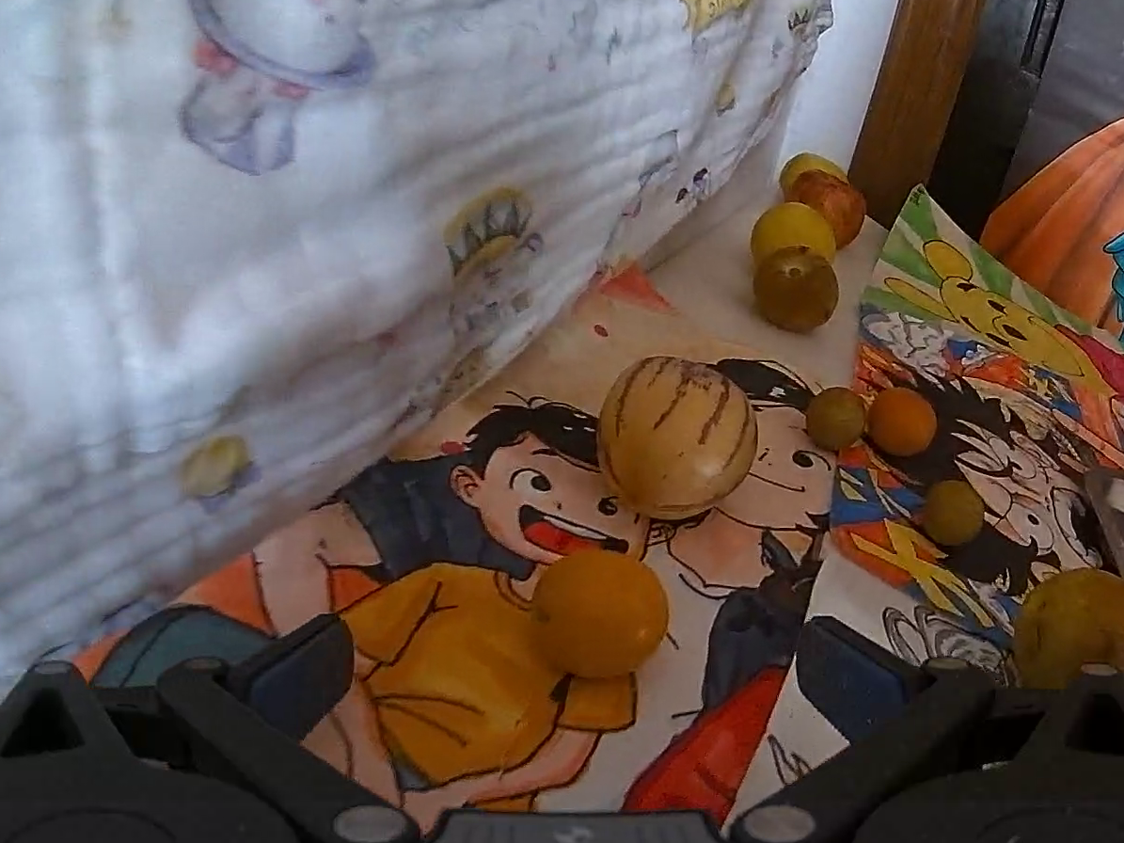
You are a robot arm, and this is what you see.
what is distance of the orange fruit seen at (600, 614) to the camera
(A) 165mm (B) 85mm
A
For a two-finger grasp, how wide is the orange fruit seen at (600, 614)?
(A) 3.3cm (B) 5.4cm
A
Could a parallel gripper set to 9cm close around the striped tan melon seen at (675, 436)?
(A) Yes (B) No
A
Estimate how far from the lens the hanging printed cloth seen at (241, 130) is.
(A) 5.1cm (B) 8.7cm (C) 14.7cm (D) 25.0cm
B
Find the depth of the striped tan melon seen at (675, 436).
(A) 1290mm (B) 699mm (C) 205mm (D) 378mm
C
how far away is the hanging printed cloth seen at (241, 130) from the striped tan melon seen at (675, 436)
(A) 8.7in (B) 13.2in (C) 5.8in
C
